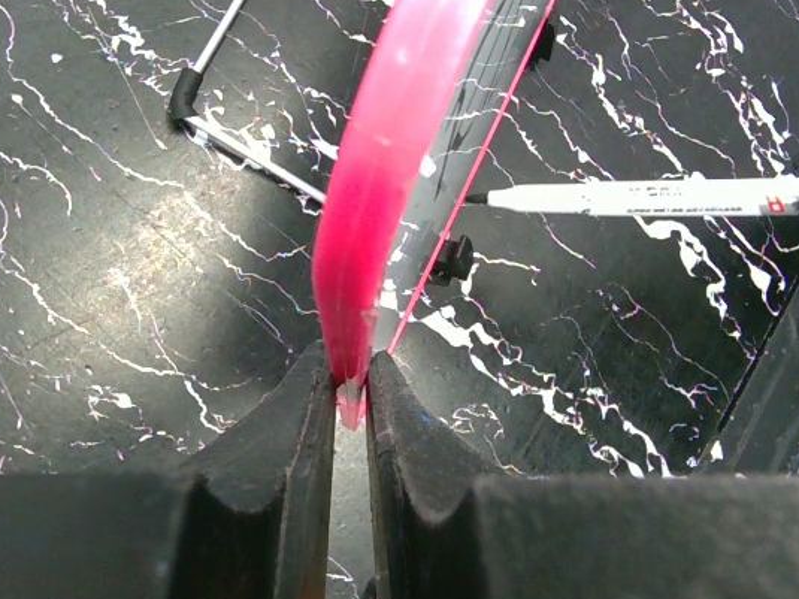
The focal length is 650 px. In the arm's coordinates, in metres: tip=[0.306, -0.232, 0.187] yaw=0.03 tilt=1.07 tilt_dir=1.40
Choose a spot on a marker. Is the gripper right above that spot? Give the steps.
Marker: at (750, 196)
Going straight down, the gripper lands at: (231, 372)
Error right in the image ~ 0.111 m
Error up in the image ~ 0.046 m
Image right, in the arm's axes = (cos(yaw), sin(yaw)) = (cos(0.03), sin(0.03)) = (1.000, 0.030)
Image up, in the arm's axes = (-sin(yaw), cos(yaw)) = (-0.030, 1.000)
Move = error right * image right + error up * image up = 0.111 * (1.000, 0.030) + 0.046 * (-0.030, 1.000) = (0.110, 0.049) m
Target = tip + move = (0.306, -0.232) + (0.110, 0.049) = (0.416, -0.183) m
Length of the move = sqrt(0.110**2 + 0.049**2) = 0.120 m
Lined up (within 0.02 m)? 0.120 >= 0.02, so no
